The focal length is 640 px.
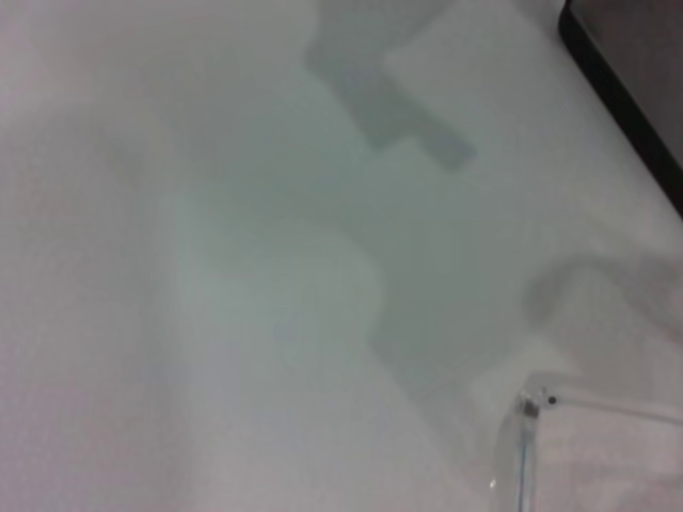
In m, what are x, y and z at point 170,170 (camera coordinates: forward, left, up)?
(0.265, 0.073, 0.036)

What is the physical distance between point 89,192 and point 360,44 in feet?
0.422

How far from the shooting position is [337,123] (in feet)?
0.879

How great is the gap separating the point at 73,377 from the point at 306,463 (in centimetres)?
9.3

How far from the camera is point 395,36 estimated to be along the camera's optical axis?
0.278 metres

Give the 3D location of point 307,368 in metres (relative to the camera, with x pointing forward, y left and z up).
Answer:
(0.240, 0.015, -0.041)

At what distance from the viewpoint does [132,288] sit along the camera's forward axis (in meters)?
0.251

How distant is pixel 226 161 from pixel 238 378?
0.088m

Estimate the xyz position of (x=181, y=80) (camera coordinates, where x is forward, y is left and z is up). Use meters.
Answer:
(0.276, 0.071, 0.075)

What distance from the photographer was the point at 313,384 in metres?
0.238

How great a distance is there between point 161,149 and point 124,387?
3.81 inches

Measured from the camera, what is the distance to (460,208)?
0.257 m

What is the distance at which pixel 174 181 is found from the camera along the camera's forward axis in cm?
26.4

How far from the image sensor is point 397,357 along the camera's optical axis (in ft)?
0.788

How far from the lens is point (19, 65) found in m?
0.282

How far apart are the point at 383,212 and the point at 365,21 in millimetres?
88

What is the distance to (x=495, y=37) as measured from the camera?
276mm

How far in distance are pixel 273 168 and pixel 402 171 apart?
5.3 centimetres
